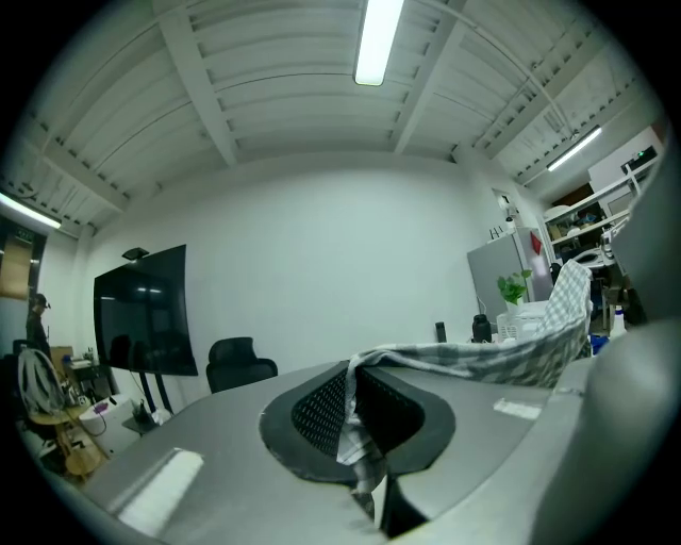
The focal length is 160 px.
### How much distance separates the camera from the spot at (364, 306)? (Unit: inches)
About 43.0 in

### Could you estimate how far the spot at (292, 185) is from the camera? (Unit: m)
About 1.215 m

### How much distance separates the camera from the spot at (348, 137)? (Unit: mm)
About 1364 mm

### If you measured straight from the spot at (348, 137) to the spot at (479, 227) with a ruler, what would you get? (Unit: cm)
About 168.1 cm

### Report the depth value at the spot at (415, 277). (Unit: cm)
About 117.9 cm

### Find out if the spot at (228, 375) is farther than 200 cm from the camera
Nope

